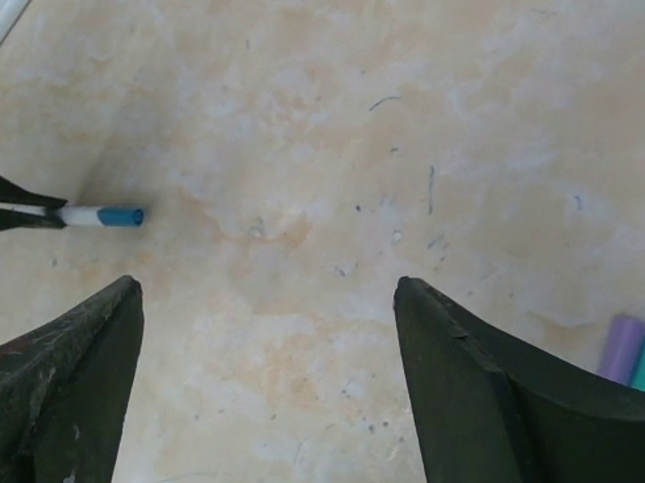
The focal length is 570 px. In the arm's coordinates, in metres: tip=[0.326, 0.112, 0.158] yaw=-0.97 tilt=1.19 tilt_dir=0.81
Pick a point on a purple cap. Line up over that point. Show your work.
Purple cap: at (627, 333)
Going straight down, the gripper lands at: (416, 323)
Error right in the image ≈ 0.087 m
Error up in the image ≈ -0.007 m
Image right, in the arm's axes = (cos(yaw), sin(yaw)) = (cos(-0.97), sin(-0.97)) = (0.565, -0.825)
Image up, in the arm's axes = (-sin(yaw), cos(yaw)) = (0.825, 0.565)
Move = error right × image right + error up × image up = 0.087 × (0.565, -0.825) + (-0.007) × (0.825, 0.565) = (0.043, -0.076) m
Target = tip + move = (0.326, 0.112) + (0.043, -0.076) = (0.369, 0.036) m
Distance to move = √(0.043² + (-0.076)²) = 0.087 m
Lined up already (within 0.02 m)? 0.087 ≥ 0.02, so no
